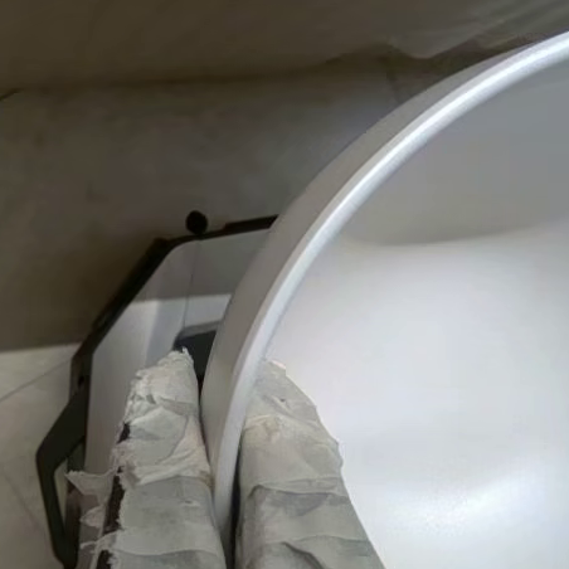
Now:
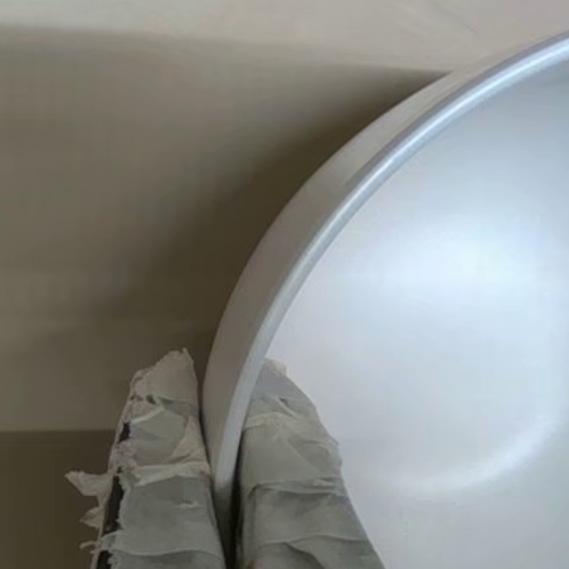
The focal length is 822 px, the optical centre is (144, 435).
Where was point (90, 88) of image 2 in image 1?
out of view
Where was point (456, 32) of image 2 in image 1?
out of view
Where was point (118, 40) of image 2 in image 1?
out of view
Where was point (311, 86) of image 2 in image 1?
out of view
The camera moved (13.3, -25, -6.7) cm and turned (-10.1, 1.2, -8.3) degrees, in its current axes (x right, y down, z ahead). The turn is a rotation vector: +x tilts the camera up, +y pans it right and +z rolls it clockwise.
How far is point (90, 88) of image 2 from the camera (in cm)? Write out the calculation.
Same point in image 1: out of view, so can't triangulate
Depth by eye ≈ 14.3 cm
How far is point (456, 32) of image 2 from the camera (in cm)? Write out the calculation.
Same point in image 1: out of view, so can't triangulate
Depth by eye ≈ 14.9 cm
